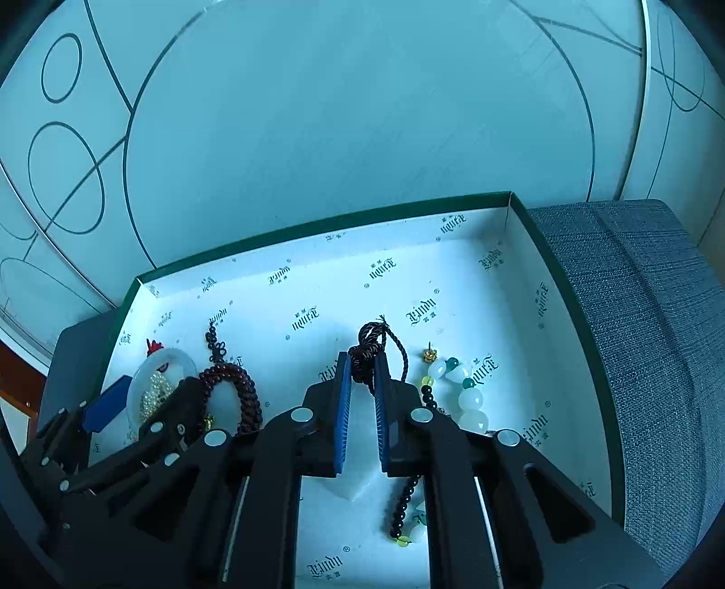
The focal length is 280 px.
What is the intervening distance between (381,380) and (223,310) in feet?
0.51

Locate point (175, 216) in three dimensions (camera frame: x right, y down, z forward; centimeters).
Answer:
(-17.6, -7.3, 21.3)

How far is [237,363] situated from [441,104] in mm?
227

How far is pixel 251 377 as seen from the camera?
0.16 metres

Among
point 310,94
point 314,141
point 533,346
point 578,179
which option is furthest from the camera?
point 578,179

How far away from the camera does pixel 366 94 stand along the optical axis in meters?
0.15

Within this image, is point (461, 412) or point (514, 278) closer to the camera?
point (461, 412)

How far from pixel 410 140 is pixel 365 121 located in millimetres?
36

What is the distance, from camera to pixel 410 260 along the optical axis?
181 millimetres

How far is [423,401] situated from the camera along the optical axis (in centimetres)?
12.3

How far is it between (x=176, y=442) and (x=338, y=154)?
20.8cm

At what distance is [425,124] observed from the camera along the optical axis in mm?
173

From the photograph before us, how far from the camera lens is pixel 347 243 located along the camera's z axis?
18.6cm

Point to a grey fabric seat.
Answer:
(644,295)

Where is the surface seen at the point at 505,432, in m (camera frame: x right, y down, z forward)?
(0.041, 0.040, 0.065)

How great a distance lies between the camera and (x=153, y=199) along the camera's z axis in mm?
194

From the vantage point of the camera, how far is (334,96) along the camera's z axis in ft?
0.51
